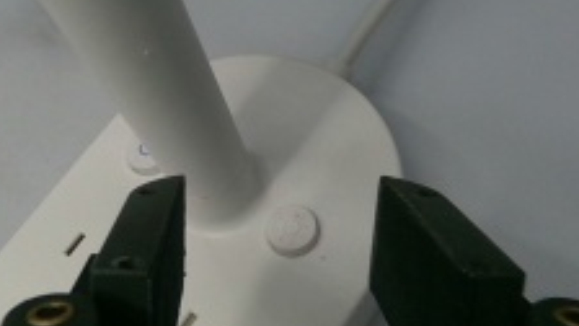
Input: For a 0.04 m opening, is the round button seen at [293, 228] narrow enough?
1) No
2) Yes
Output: 2
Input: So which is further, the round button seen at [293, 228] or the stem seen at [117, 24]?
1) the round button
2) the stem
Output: 1
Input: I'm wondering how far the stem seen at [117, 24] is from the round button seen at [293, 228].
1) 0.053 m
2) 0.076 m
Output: 2
